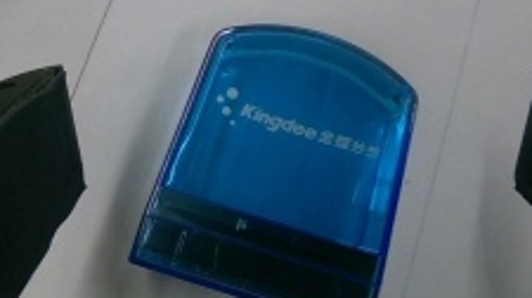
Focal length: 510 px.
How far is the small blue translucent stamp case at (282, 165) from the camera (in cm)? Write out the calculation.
Actual size ≈ 4.8 cm
Edges: (175, 132), (396, 201)
Apparent size = √((396 - 175)² + (201 - 132)²) = 232 px
Distance = focal length × actual size / apparent size = 510 × 4.8 / 232 = 10.6 cm
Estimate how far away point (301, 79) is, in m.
0.113
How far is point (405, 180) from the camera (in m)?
0.129
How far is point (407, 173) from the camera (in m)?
0.129
